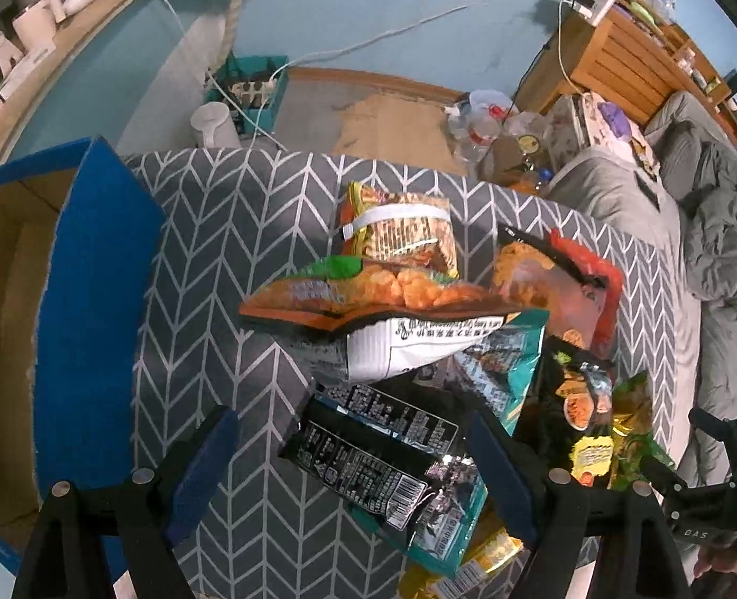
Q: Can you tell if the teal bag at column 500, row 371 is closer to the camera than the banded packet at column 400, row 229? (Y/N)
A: Y.
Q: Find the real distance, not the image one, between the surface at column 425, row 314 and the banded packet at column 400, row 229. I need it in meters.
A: 0.115 m.
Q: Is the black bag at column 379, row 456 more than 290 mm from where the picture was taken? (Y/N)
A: N.
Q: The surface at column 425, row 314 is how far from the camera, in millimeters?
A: 87 mm.
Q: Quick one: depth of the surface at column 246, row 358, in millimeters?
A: 210 mm.
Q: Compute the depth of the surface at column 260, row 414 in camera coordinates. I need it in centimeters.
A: 20.3 cm.
